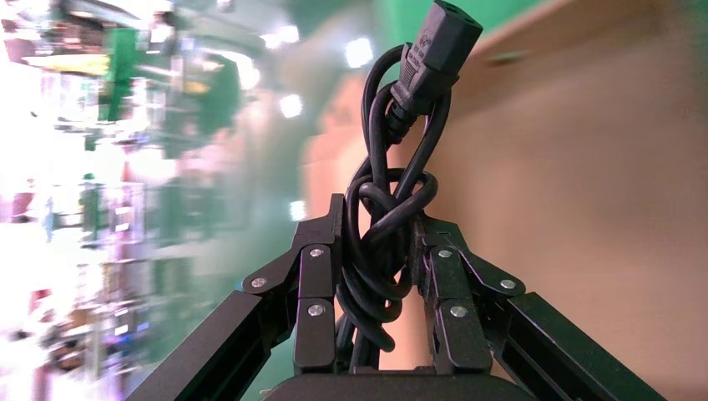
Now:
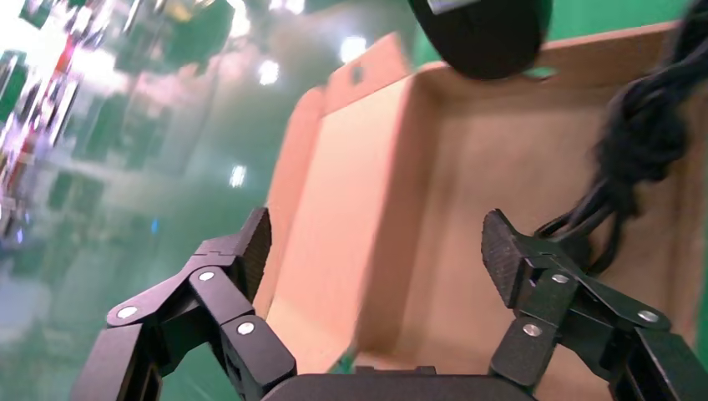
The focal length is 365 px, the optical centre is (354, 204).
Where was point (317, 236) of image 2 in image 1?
hidden
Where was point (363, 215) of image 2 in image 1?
hidden
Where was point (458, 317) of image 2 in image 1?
hidden
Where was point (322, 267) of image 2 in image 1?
hidden
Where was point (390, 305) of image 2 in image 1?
hidden
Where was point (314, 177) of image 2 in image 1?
hidden
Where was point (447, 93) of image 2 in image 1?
hidden
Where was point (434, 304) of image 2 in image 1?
hidden
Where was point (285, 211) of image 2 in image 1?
hidden
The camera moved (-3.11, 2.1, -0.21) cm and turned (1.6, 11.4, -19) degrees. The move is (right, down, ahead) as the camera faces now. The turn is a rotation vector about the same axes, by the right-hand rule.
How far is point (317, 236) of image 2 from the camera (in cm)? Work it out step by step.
In image 1: hidden, so can't triangulate
Depth by eye ~ 36.9 cm
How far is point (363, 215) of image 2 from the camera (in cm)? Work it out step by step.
In image 1: hidden, so can't triangulate
Depth by eye ~ 30.9 cm
